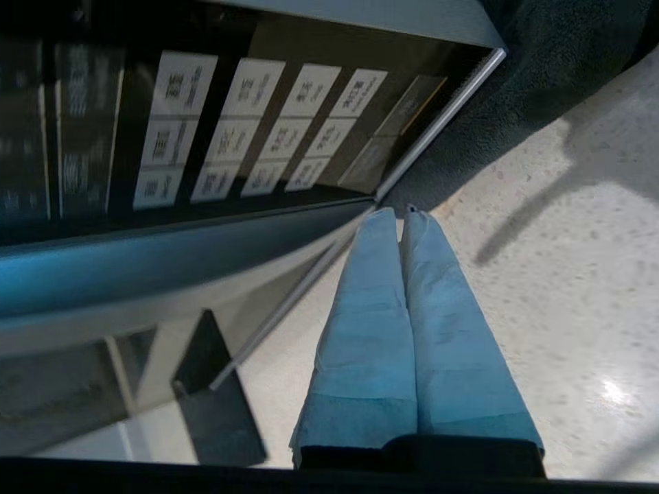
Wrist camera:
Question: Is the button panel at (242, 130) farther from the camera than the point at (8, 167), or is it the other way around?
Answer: The button panel at (242, 130).

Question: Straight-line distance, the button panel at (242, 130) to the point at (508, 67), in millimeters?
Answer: 111 millimeters.

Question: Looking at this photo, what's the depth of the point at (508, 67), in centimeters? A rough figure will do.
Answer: 17 centimeters.

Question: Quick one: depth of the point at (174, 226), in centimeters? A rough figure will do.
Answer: 16 centimeters.

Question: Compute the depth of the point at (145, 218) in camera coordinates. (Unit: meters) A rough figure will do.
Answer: 0.15 meters.

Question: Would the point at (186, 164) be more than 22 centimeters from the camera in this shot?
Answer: No.

